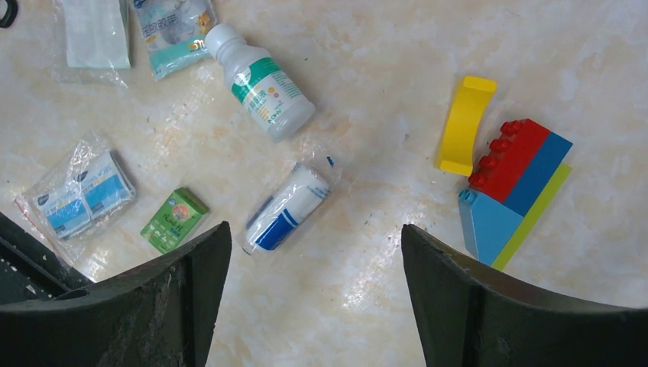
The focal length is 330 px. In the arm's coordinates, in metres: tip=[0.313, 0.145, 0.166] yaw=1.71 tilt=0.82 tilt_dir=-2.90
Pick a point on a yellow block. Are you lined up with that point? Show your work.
Yellow block: pixel (475, 88)
Going straight down, the gripper lands at: (335, 199)
Offset right in the image ≈ 0.109 m
Offset up in the image ≈ 0.091 m
Image right, in the arm's axes = (cos(yaw), sin(yaw)) = (cos(1.71), sin(1.71)) = (-0.139, 0.990)
Image up, in the arm's axes = (-sin(yaw), cos(yaw)) = (-0.990, -0.139)
Move = offset right * image right + offset up * image up = 0.109 * (-0.139, 0.990) + 0.091 * (-0.990, -0.139) = (-0.105, 0.095) m
Goal = tip + move = (0.313, 0.145) + (-0.105, 0.095) = (0.208, 0.240) m
Distance to move = sqrt((-0.105)^2 + 0.095^2) = 0.142 m
Lined up (within 0.02 m)? 0.142 >= 0.02, so no
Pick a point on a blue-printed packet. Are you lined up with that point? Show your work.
Blue-printed packet: pixel (176, 21)
Going straight down, the gripper lands at: (335, 199)
Offset right in the image ≈ -0.141 m
Offset up in the image ≈ 0.156 m
Image right, in the arm's axes = (cos(yaw), sin(yaw)) = (cos(1.71), sin(1.71)) = (-0.139, 0.990)
Image up, in the arm's axes = (-sin(yaw), cos(yaw)) = (-0.990, -0.139)
Move = offset right * image right + offset up * image up = -0.141 * (-0.139, 0.990) + 0.156 * (-0.990, -0.139) = (-0.135, -0.161) m
Goal = tip + move = (0.313, 0.145) + (-0.135, -0.161) = (0.178, -0.016) m
Distance to move = sqrt((-0.135)^2 + (-0.161)^2) = 0.210 m
Lined up (within 0.02 m)? 0.210 >= 0.02, so no
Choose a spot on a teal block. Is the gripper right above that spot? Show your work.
Teal block: pixel (491, 222)
Going straight down, the gripper lands at: (335, 199)
Offset right in the image ≈ 0.123 m
Offset up in the image ≈ -0.012 m
Image right, in the arm's axes = (cos(yaw), sin(yaw)) = (cos(1.71), sin(1.71)) = (-0.139, 0.990)
Image up, in the arm's axes = (-sin(yaw), cos(yaw)) = (-0.990, -0.139)
Move = offset right * image right + offset up * image up = 0.123 * (-0.139, 0.990) + (-0.012) * (-0.990, -0.139) = (-0.005, 0.123) m
Goal = tip + move = (0.313, 0.145) + (-0.005, 0.123) = (0.308, 0.268) m
Distance to move = sqrt((-0.005)^2 + 0.123^2) = 0.123 m
Lined up (within 0.02 m)? 0.123 >= 0.02, so no
